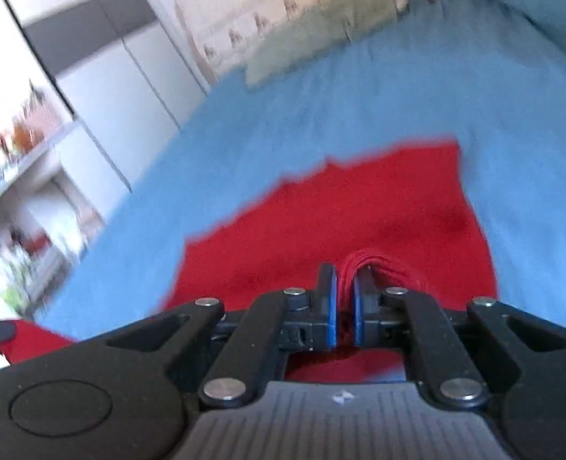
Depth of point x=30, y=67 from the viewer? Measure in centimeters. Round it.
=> 116 centimeters
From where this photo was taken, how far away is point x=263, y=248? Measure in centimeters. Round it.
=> 53 centimeters
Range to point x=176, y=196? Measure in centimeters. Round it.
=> 93 centimeters
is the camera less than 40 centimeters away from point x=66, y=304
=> no
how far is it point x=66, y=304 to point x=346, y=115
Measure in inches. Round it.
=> 29 inches
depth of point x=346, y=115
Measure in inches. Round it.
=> 29 inches
